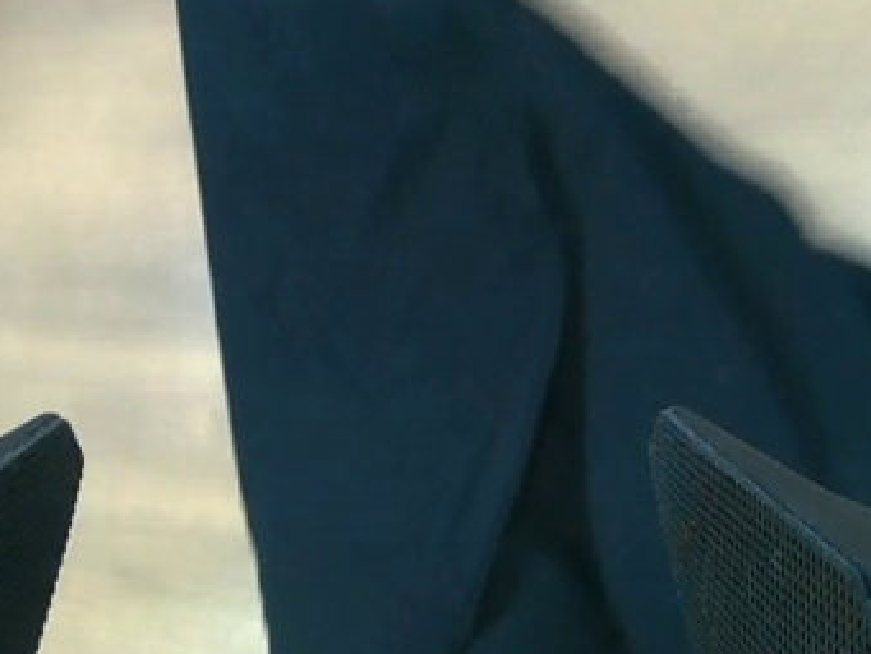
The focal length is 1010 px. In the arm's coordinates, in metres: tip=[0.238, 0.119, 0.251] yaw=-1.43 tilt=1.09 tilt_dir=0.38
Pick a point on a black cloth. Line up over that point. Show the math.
Black cloth: pixel (478, 264)
Where the gripper would land: (638, 454)
Offset right in the image ≈ -0.061 m
Offset up in the image ≈ 0.073 m
Image right, in the arm's axes = (cos(yaw), sin(yaw)) = (cos(-1.43), sin(-1.43)) = (0.140, -0.990)
Image up, in the arm's axes = (-sin(yaw), cos(yaw)) = (0.990, 0.140)
Move = offset right × image right + offset up × image up = -0.061 × (0.140, -0.990) + 0.073 × (0.990, 0.140) = (0.064, 0.071) m
New position = tip + move = (0.238, 0.119) + (0.064, 0.071) = (0.302, 0.190) m
Distance to move = √(0.064² + 0.071²) = 0.096 m
Already lined up (within 0.02 m)? 0.096 ≥ 0.02, so no
